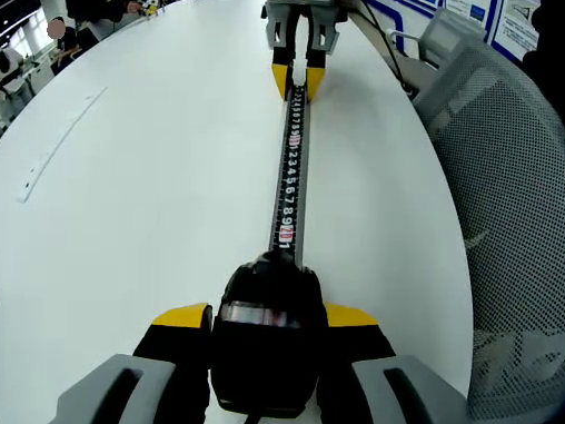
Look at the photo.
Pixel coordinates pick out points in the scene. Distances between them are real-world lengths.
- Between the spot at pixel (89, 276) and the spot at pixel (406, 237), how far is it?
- 30.2 centimetres
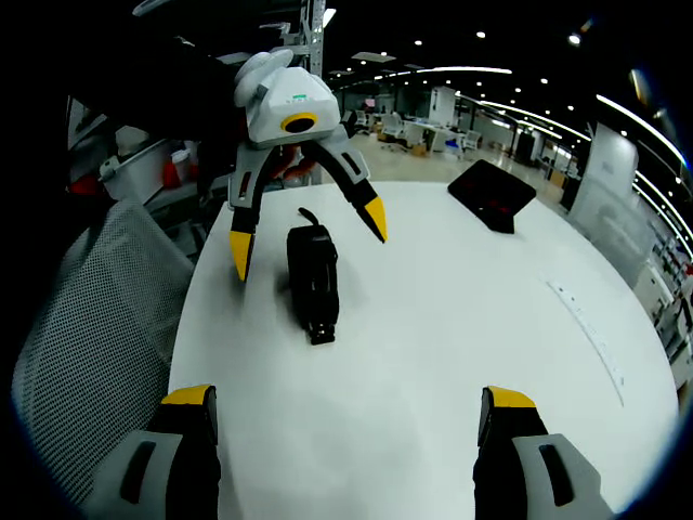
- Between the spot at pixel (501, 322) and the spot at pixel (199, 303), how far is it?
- 38.0 centimetres
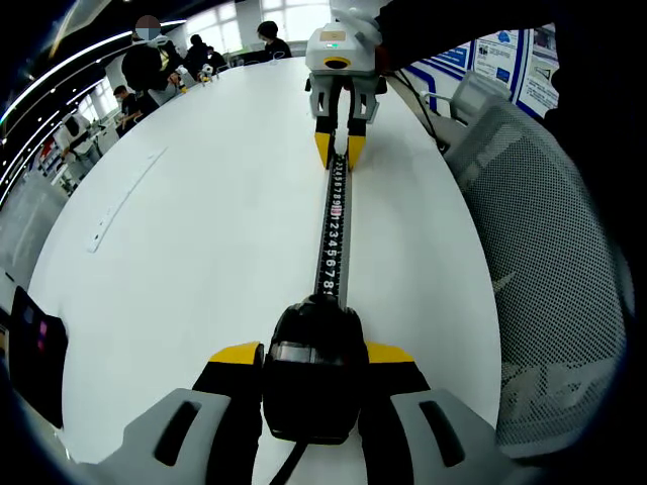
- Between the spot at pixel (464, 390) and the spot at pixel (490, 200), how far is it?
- 23.8 centimetres
